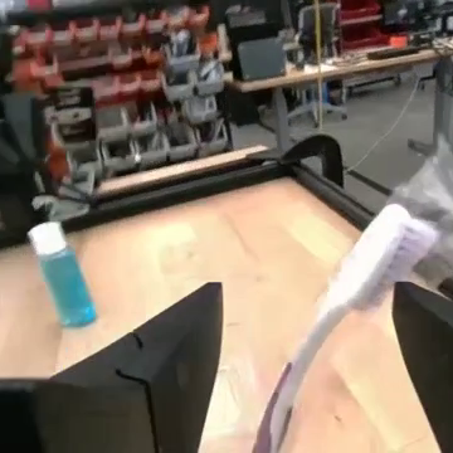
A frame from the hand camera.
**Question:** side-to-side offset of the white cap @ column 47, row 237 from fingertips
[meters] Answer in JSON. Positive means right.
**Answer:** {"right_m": -0.189}

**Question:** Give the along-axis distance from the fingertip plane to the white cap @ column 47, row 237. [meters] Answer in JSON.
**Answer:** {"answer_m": 0.205}

